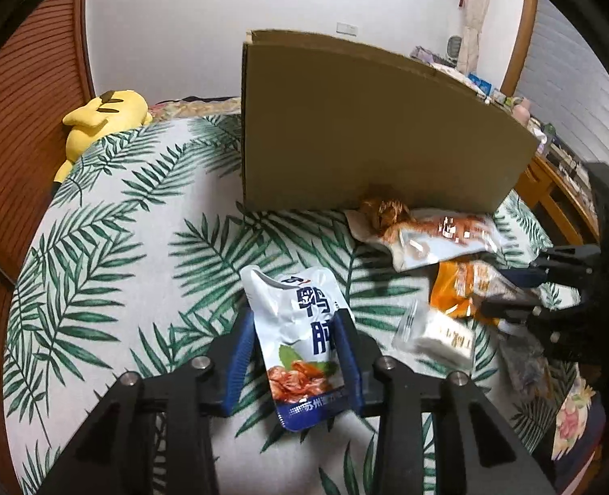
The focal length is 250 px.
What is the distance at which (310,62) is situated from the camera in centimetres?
10.2

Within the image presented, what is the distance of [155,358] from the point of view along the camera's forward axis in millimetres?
109

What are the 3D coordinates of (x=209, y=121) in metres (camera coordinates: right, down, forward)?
(-0.124, -0.167, 0.280)

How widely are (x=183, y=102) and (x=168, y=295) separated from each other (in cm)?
113.8

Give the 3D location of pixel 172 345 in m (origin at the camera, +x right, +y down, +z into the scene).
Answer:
(-0.073, 0.054, 0.116)

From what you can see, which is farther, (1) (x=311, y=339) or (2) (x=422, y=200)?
(2) (x=422, y=200)

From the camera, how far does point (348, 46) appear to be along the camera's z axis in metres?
0.262

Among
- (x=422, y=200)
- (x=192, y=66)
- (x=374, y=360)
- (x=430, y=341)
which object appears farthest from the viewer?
(x=192, y=66)

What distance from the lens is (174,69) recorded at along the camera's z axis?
1.255 meters

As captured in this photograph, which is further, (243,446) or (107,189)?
(107,189)

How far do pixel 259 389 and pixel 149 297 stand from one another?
0.283ft

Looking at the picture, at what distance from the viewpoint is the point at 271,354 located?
106mm

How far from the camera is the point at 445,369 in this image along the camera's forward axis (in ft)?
0.421

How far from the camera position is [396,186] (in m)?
0.191

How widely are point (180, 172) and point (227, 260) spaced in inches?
4.54

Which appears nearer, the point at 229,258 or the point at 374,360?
the point at 374,360

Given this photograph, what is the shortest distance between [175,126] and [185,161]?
0.098 m

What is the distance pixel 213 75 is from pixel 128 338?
1.918 m

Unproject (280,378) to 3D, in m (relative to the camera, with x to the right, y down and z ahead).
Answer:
(-0.010, 0.059, 0.100)

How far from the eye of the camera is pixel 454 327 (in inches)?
5.20

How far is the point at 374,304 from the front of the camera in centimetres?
15.2

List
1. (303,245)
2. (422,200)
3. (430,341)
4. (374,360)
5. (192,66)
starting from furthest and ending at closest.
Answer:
(192,66) → (422,200) → (303,245) → (430,341) → (374,360)

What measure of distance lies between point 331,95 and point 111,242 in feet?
0.600
